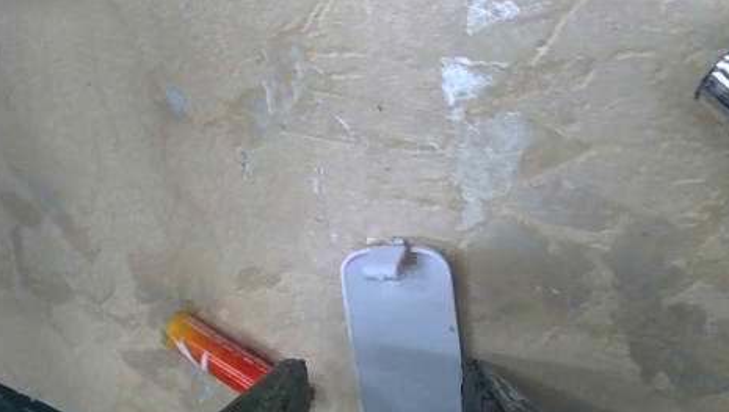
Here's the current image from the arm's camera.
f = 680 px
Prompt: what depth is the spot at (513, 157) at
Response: The depth is 0.137 m.

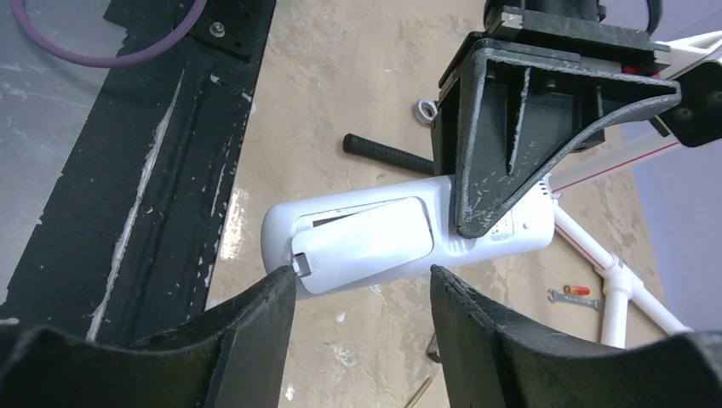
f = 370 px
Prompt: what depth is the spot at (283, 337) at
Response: The depth is 0.121 m.

